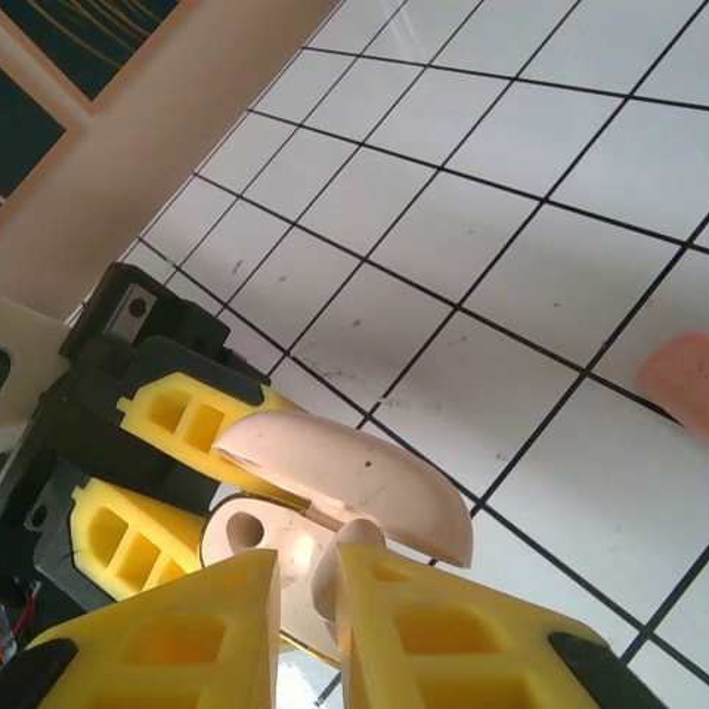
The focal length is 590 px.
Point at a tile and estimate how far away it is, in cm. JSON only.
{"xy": [616, 494], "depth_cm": 30.7}
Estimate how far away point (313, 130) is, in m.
0.60
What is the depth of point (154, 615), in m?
0.07
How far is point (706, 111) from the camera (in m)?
0.38
